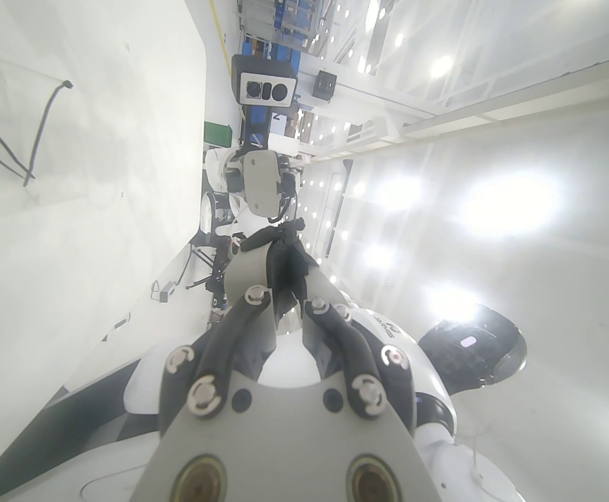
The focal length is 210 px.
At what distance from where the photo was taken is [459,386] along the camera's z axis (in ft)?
1.70

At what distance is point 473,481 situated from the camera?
30.3 cm

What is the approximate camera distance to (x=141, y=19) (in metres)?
0.32

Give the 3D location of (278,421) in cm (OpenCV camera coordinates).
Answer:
(-0.4, 4.6, 5.6)

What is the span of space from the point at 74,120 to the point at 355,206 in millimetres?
6348

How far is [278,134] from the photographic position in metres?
5.74

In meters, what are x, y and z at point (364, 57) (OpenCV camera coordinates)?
(1.625, -4.380, 4.847)

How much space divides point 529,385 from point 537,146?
11.396ft

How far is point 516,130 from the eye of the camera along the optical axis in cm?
332.7

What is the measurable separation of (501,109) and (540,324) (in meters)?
3.26

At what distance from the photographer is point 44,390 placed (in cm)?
23.4

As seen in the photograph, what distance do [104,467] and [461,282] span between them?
4.77 m

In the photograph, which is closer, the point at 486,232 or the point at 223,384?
the point at 223,384

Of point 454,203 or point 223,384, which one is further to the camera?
point 454,203

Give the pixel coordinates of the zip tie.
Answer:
(297, 222)

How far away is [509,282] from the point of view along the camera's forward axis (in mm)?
3269

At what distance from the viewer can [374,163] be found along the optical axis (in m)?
5.72

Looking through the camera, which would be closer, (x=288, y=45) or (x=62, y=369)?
(x=62, y=369)
